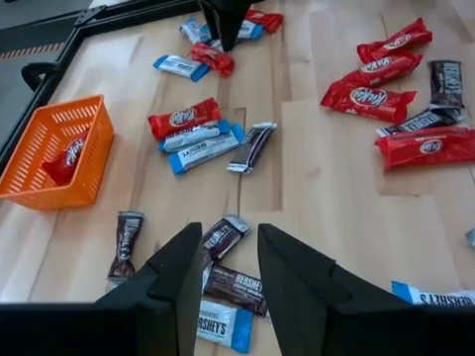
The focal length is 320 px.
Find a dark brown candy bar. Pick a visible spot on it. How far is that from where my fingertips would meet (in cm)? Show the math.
Where the fingertips would meet: at (231, 237), depth ≈ 11.0 cm
Dark brown candy bar: at (235, 287), depth ≈ 27.8 cm
Forward = object depth - fingertip depth = 27.8 - 11.0 = 16.8 cm
Right of the fingertips ≈ 1.9 cm
Down from the fingertips ≈ 7.3 cm
Total distance = √(forward² + right² + down²) = √(16.8² + 1.9² + 7.3²) = 18.4 cm
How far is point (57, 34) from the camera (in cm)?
307.1
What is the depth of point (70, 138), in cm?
47.4
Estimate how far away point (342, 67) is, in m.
0.41
